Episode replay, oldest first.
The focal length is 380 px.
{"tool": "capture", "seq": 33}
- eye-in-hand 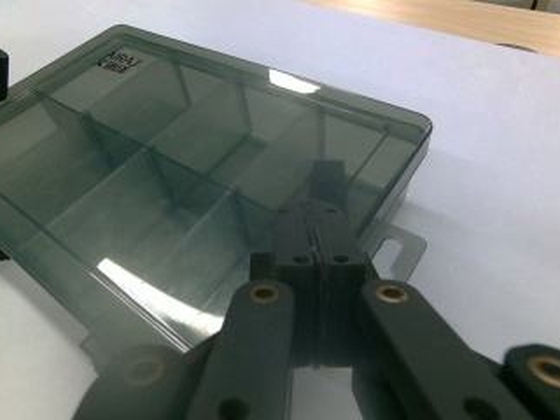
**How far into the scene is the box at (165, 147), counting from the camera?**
around 161 mm

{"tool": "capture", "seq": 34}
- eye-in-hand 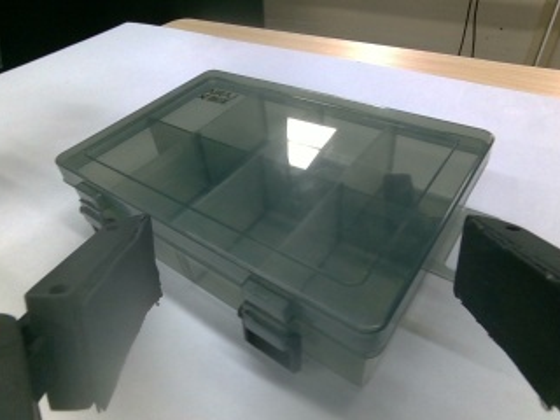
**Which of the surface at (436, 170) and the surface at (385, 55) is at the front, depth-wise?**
the surface at (436, 170)

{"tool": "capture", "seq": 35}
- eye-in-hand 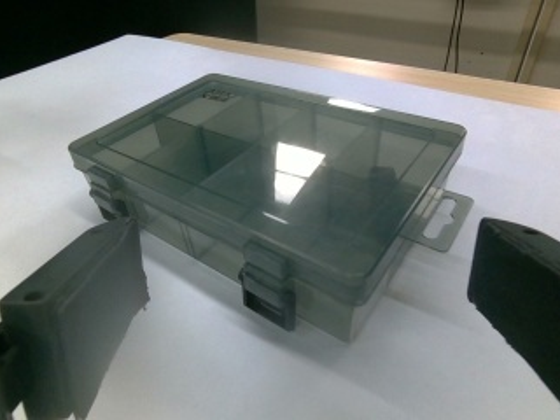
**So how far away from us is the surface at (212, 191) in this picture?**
around 180 mm

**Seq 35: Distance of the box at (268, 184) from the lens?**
around 188 mm

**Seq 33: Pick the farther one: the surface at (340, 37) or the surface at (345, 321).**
the surface at (340, 37)

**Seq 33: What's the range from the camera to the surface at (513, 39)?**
around 296 mm

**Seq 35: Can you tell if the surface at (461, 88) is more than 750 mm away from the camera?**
no

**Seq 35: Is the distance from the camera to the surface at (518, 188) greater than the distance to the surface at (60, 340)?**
yes

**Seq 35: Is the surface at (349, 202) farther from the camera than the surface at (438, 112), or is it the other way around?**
the surface at (438, 112)

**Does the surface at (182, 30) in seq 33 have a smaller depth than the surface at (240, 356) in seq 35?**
no

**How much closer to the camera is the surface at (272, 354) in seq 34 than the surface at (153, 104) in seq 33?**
28 mm

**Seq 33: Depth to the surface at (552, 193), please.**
around 177 mm

